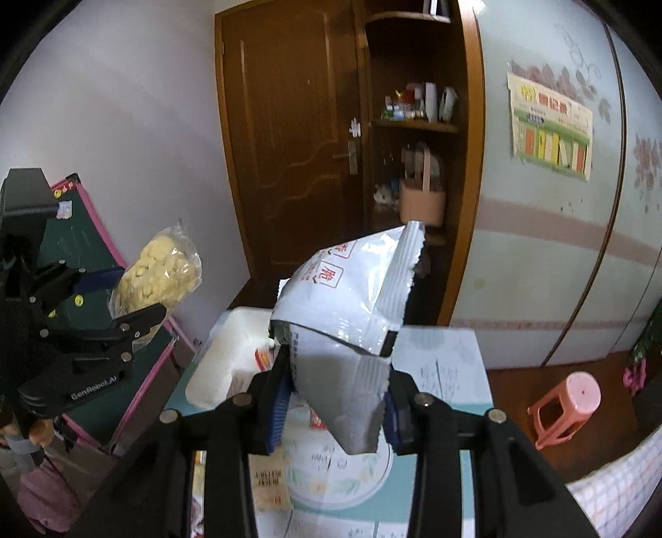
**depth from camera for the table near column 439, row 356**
about 0.501 metres

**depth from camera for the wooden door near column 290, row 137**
about 1.272 metres

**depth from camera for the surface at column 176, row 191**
about 1.030 metres

